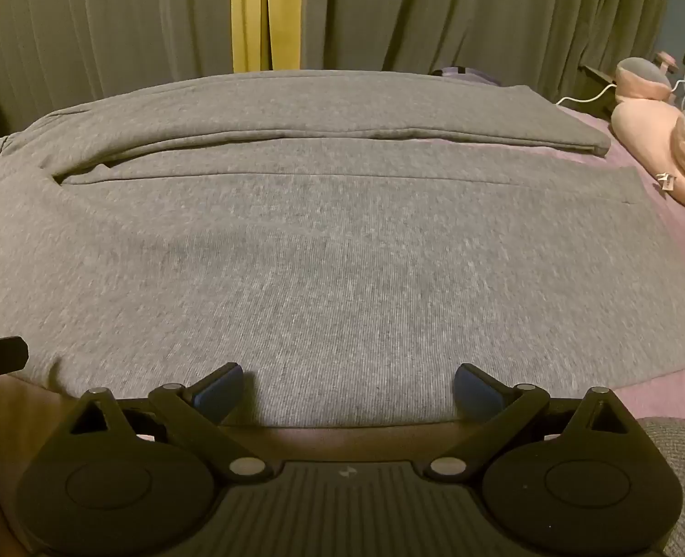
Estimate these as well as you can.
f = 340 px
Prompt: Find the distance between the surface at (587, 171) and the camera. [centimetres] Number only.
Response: 25.4

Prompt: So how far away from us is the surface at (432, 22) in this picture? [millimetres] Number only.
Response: 891

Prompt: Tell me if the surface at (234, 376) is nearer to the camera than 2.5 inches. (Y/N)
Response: N.

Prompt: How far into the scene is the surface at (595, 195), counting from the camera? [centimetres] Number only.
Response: 22.8

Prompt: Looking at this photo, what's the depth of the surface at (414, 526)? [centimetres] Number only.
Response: 4.2

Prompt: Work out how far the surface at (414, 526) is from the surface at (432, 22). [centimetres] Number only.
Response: 129.5

